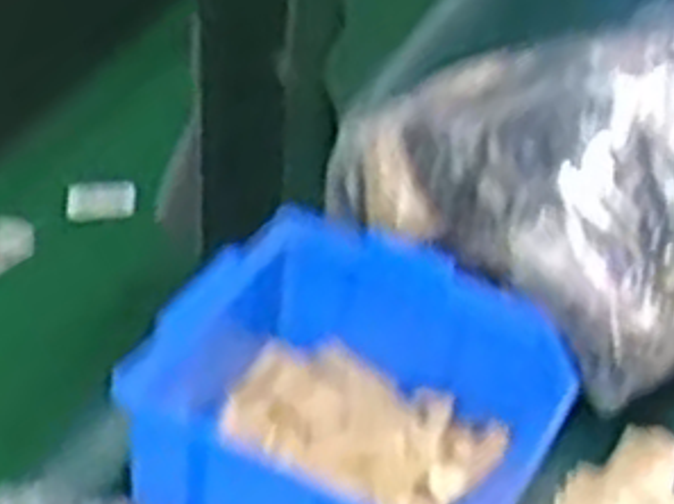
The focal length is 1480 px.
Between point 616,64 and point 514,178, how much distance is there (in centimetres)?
9.7

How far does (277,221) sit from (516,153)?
10.8 centimetres

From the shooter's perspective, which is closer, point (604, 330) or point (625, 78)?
point (604, 330)

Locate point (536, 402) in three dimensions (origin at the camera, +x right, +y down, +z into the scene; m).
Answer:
(0.078, 0.059, 0.572)

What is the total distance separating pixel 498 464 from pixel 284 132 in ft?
0.508

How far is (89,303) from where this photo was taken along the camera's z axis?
2.289 feet

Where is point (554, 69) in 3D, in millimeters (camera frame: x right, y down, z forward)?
(99, -83, 671)

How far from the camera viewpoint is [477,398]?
58.5cm

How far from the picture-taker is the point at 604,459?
0.594 meters

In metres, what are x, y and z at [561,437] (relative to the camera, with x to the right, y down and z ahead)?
(0.092, 0.076, 0.597)

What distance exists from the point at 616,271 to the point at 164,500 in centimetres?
20.4

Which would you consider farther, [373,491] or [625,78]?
[625,78]

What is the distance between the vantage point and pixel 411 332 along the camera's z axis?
1.943 ft

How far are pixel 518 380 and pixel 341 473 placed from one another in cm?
7.8

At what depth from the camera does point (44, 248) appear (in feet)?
2.315

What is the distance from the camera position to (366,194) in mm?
667

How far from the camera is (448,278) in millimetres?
579

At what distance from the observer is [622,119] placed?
25.58 inches

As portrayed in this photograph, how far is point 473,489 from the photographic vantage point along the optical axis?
0.570 meters

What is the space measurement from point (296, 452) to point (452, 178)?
14.1 cm
